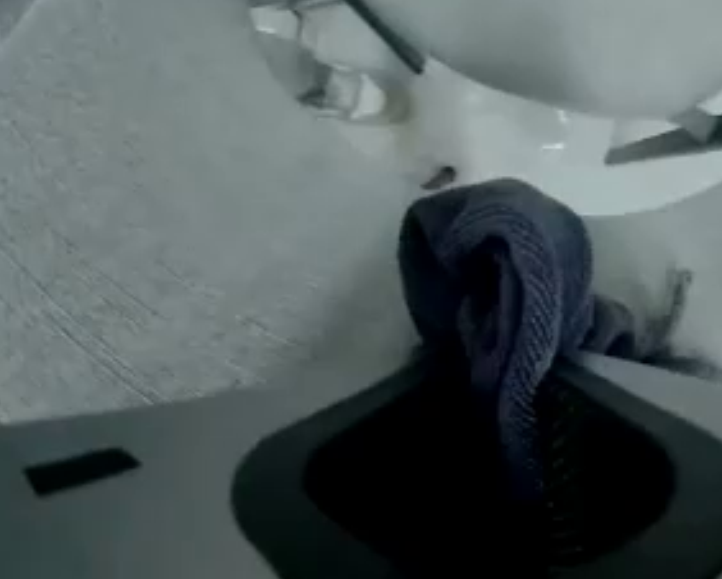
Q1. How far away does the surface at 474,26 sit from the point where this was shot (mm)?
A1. 265 mm

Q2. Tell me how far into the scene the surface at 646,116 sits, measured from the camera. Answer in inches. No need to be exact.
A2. 10 in

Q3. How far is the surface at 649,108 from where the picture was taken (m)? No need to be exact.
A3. 0.23 m

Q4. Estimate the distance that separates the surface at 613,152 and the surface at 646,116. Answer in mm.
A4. 431 mm

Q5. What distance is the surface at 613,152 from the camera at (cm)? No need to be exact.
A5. 59 cm

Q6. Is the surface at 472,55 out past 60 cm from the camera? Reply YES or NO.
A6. NO

